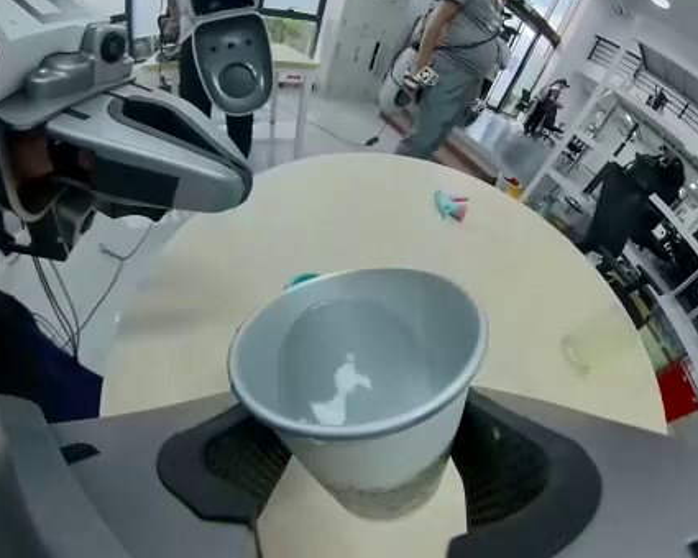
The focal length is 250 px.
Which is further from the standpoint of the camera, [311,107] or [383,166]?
[311,107]

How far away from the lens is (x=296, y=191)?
15.76 inches

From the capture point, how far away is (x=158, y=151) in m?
0.093

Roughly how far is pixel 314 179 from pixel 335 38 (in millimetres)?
3437

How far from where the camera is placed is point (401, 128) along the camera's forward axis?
8.954ft

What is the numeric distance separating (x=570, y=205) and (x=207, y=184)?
3397mm

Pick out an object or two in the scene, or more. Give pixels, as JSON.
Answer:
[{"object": "grey cup", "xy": [357, 363]}]

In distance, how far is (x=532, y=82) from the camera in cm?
422.5

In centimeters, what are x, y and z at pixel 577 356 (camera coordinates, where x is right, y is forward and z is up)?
(36.4, 29.8, -13.2)

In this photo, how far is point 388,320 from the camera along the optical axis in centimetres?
9.7

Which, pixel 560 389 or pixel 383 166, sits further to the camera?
pixel 383 166

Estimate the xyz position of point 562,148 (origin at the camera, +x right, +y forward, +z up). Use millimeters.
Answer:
(1510, 1265, 929)

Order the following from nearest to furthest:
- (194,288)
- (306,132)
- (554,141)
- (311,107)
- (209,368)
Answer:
(209,368), (194,288), (306,132), (311,107), (554,141)

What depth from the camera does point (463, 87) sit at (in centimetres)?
103.1

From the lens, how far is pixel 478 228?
453mm

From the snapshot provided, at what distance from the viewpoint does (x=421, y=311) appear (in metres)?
0.093

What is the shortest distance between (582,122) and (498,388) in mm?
2017

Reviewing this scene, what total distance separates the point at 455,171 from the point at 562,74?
7289 millimetres
